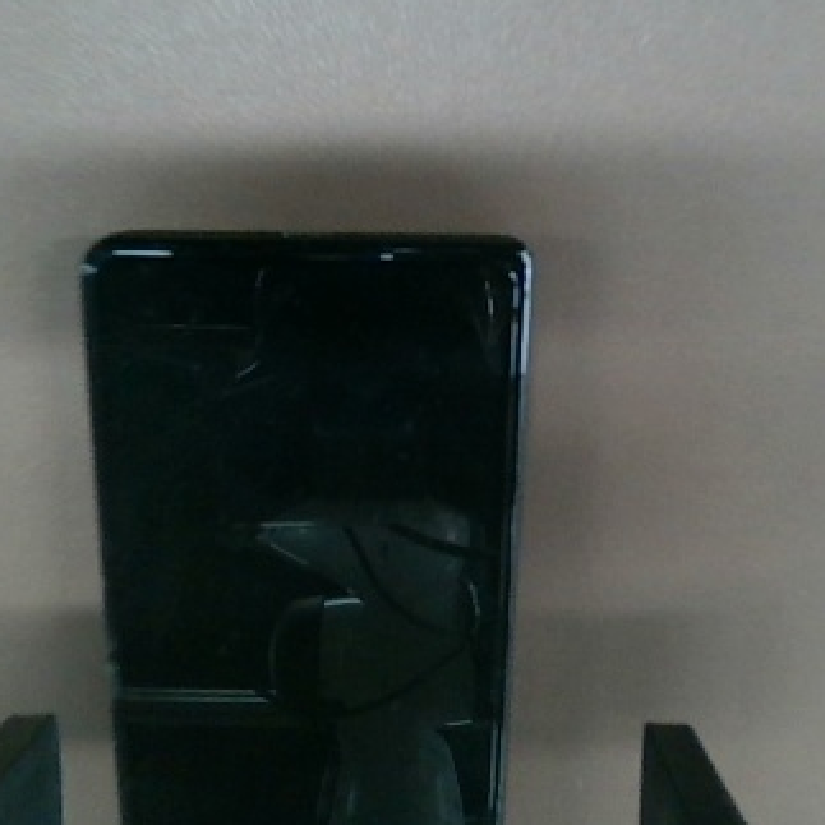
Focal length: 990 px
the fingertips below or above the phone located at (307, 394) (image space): Below
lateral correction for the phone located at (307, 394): Left 6 mm
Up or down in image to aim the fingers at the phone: Up
